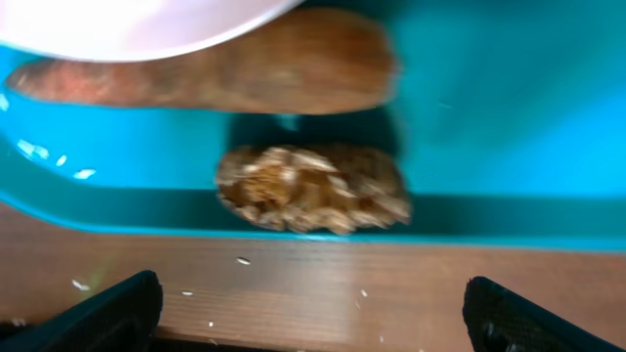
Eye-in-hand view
would 20 mm of forward travel leave the gripper short of the teal tray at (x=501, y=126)
1: No
2: Yes
2
I'm aiming for the teal tray: left or right from here?
1: right
2: left
1
Which vertical way does the arm shift, in its camera's picture, to aim straight at the teal tray?
1: up
2: down
1
